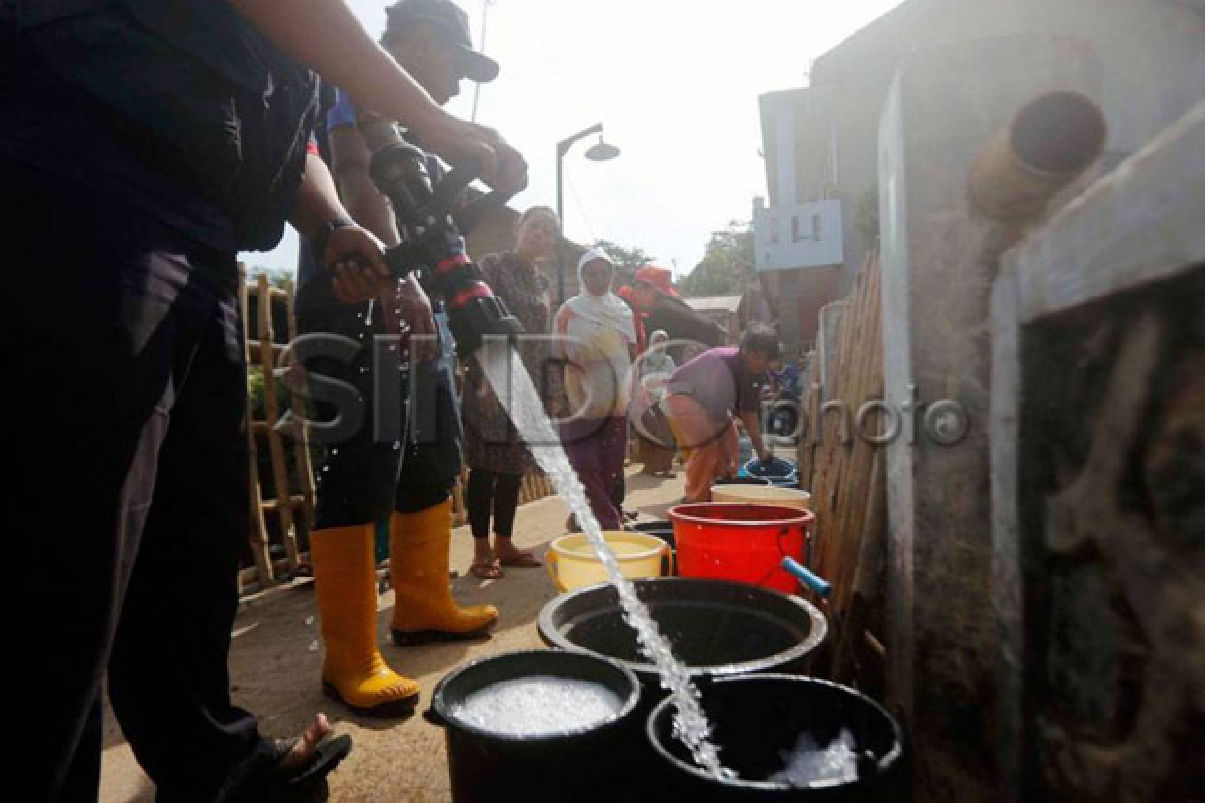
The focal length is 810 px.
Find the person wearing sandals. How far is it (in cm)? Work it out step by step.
Position in the image: (488, 413)
Endpoints: (481, 576), (535, 207)
Size in the image = sqrt((535 - 481)^2 + (576 - 207)^2) = 373 px
Actual size: about 142.4 cm
Distance from the camera = focal length * actual size / size in the image = 810 * 142.4 / 373 = 309.2 cm
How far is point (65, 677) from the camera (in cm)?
97.8
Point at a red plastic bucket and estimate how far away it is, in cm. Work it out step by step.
Position in the image: (739, 541)
Endpoints: (675, 535), (801, 547)
Size in the image = sqrt((801 - 675)^2 + (547 - 535)^2) = 127 px
Actual size: about 30.5 cm
Distance from the camera = focal length * actual size / size in the image = 810 * 30.5 / 127 = 194.5 cm
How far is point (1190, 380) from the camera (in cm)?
77.6
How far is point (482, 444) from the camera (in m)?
3.01
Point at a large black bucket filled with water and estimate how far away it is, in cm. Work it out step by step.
Position in the image: (690, 627)
Endpoints: (539, 621), (825, 632)
Size in the image = sqrt((825 - 539)^2 + (632 - 621)^2) = 286 px
Actual size: about 57.6 cm
Distance from the camera = focal length * actual size / size in the image = 810 * 57.6 / 286 = 163.1 cm
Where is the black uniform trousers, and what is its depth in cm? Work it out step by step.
Position in the image: (378, 420)
Endpoints: (350, 306), (401, 512)
Size in the image = sqrt((401 - 350)^2 + (512 - 306)^2) = 212 px
Actual size: about 49.2 cm
Distance from the camera = focal length * actual size / size in the image = 810 * 49.2 / 212 = 188.0 cm
